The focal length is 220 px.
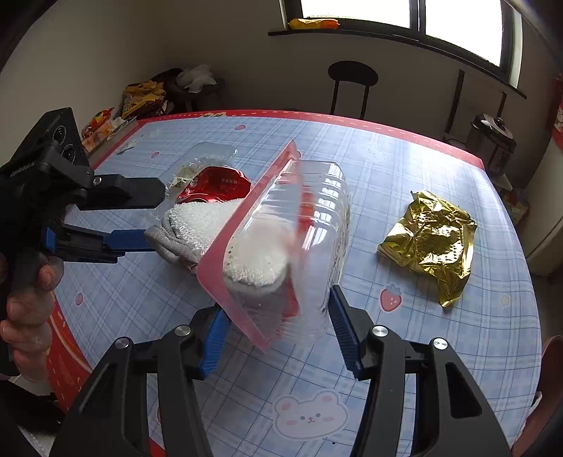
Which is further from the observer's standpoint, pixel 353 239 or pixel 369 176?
pixel 369 176

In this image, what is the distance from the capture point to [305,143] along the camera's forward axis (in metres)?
0.371

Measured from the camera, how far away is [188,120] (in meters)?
0.545

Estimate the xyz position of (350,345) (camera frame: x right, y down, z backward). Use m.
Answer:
(0.028, 0.044, -0.074)

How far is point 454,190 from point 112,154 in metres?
0.933

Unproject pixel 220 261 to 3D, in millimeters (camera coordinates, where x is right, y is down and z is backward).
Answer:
(-26, 12, -92)

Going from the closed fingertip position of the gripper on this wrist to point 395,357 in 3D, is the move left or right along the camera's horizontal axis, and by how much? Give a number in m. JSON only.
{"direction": "right", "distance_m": 0.038}

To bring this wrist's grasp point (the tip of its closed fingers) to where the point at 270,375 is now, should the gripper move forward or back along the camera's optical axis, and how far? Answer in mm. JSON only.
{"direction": "forward", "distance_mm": 41}

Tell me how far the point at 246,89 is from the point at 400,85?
0.902 m

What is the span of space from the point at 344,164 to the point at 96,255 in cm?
34.2

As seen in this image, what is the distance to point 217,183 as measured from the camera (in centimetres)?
27.2

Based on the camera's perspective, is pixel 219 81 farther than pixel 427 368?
Yes

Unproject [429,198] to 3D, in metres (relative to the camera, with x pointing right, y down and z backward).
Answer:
(0.194, -0.047, -0.231)

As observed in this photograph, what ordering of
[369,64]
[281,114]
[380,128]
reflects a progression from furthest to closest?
[369,64] > [281,114] > [380,128]

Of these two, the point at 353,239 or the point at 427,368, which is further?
the point at 353,239

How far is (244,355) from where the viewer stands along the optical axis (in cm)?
18.4

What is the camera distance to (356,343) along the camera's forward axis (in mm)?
71

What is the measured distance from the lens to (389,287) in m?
0.202

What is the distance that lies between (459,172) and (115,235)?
0.503 m

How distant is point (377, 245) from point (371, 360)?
0.631ft

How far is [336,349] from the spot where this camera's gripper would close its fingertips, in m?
0.100

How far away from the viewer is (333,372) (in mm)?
164

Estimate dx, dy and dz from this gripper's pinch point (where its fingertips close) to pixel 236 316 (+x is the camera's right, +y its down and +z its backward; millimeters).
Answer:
(-23, 5, 29)

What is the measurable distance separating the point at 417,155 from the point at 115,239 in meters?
0.450

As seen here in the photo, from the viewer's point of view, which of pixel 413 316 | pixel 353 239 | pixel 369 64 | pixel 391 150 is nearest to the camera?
pixel 413 316

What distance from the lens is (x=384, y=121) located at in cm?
104.9

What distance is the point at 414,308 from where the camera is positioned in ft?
0.602
